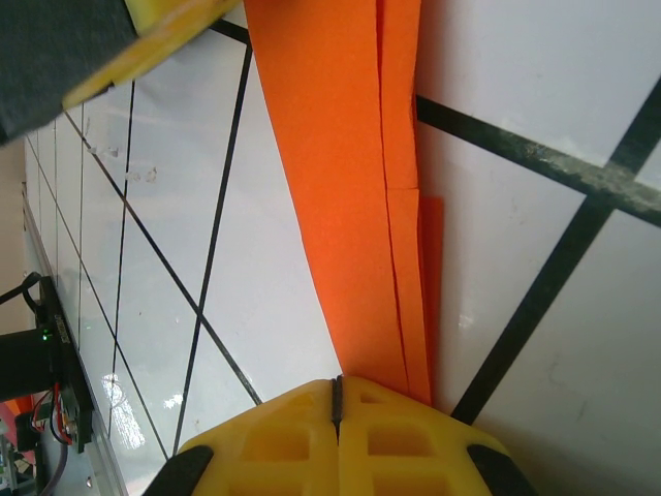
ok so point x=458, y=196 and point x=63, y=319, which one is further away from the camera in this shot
Farther: point x=63, y=319
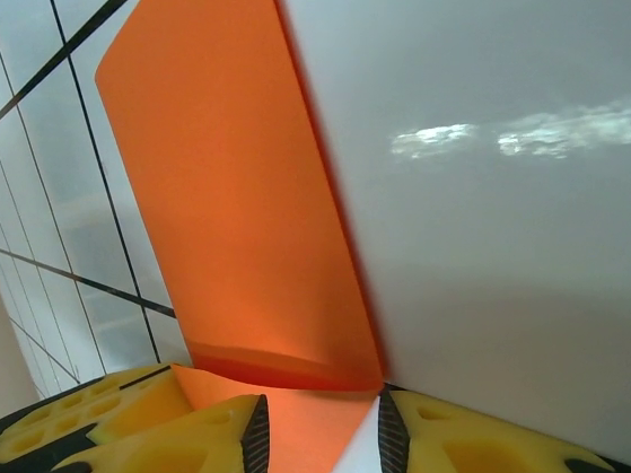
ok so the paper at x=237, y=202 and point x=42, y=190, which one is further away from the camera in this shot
Farther: point x=42, y=190
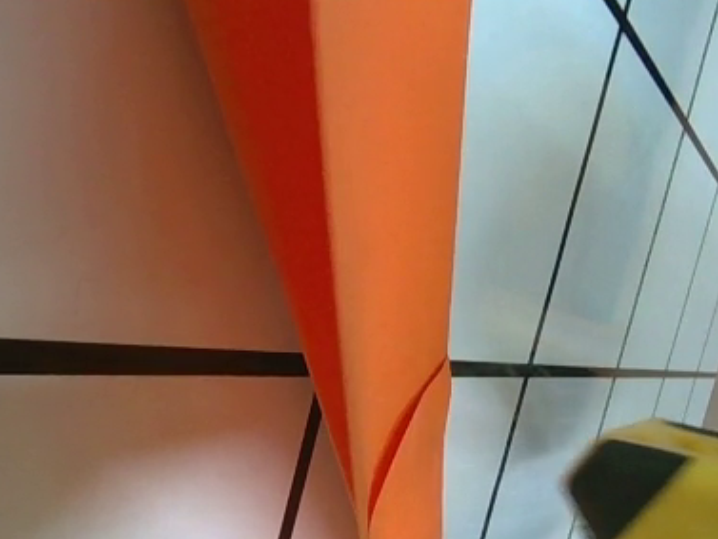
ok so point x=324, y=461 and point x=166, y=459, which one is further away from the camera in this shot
Farther: point x=324, y=461
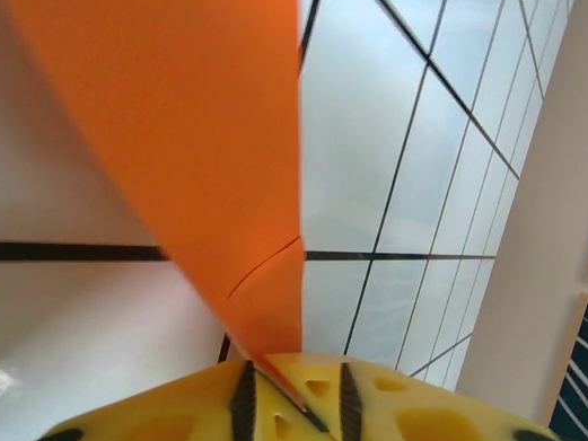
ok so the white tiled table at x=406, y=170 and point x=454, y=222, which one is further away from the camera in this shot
Farther: point x=454, y=222
